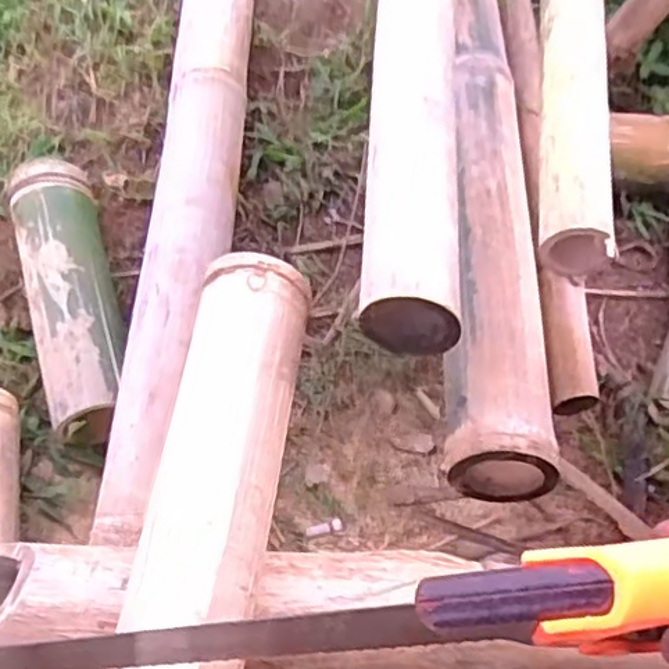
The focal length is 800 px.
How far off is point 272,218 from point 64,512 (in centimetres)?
37.4

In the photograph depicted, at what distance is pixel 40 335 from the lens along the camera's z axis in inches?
28.80

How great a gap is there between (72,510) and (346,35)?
61.1 cm

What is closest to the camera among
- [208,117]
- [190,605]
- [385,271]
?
[190,605]

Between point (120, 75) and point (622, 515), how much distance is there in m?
0.721

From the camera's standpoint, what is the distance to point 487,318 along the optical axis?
2.093 ft

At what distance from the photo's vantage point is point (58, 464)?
28.39 inches

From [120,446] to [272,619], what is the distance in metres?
0.203

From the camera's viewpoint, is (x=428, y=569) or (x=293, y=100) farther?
(x=293, y=100)

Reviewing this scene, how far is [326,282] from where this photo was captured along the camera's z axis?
0.838 meters

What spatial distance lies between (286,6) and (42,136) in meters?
0.326

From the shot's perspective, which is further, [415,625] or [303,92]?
[303,92]

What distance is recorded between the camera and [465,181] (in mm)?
714

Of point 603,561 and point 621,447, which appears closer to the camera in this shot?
point 603,561

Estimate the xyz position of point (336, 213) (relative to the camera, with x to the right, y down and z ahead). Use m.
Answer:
(0.002, -0.131, 0.877)

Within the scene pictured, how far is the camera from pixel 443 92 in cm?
57.3

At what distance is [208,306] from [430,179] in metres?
0.172

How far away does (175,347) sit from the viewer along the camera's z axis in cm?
66.9

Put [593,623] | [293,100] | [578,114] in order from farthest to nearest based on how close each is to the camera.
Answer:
1. [293,100]
2. [578,114]
3. [593,623]

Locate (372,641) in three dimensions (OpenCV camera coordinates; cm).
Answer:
(2.5, 19.8, 50.8)

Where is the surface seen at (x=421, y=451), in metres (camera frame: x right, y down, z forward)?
(0.079, 0.107, 0.729)

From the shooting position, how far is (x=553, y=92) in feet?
1.907

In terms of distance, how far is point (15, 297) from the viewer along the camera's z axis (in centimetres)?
83.1
